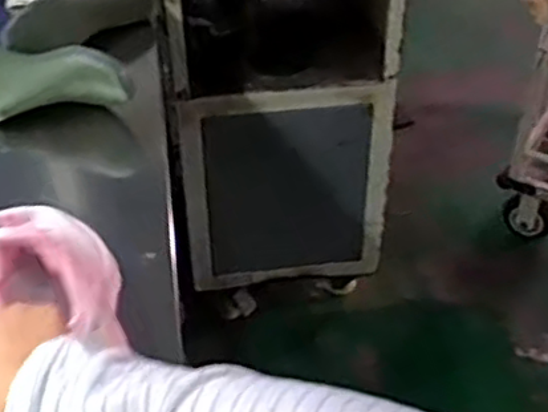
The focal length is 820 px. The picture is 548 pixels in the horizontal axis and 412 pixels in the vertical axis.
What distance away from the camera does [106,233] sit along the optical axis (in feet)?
3.28

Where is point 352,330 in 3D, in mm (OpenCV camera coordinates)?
(149, 237, 1557)

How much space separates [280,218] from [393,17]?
0.41 meters

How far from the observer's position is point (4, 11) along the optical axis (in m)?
1.13

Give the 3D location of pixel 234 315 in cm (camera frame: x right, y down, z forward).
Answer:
(-7.8, 21.3, 159.0)

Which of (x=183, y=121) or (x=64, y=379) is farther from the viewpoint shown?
(x=183, y=121)

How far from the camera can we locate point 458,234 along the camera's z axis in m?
1.81

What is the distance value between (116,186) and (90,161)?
0.139 feet

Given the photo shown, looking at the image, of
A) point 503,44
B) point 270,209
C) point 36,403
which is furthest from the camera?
point 503,44

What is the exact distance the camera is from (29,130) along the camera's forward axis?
3.132 ft

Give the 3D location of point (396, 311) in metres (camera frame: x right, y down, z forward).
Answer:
(0.230, 0.199, 1.540)

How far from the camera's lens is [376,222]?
1.49 m

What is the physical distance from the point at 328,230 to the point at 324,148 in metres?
0.18

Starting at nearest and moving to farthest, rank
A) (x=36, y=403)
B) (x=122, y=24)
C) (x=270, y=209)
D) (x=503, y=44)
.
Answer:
1. (x=36, y=403)
2. (x=122, y=24)
3. (x=270, y=209)
4. (x=503, y=44)

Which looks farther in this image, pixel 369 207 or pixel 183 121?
pixel 369 207

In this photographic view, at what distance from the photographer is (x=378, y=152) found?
1.41 m

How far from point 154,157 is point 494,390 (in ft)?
2.75

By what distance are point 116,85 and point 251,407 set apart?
56.0cm

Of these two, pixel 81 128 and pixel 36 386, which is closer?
pixel 36 386

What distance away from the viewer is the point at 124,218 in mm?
1001

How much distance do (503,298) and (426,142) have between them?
0.39m

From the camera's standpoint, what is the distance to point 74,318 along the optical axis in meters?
0.60

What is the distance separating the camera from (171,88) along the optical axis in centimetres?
126.6
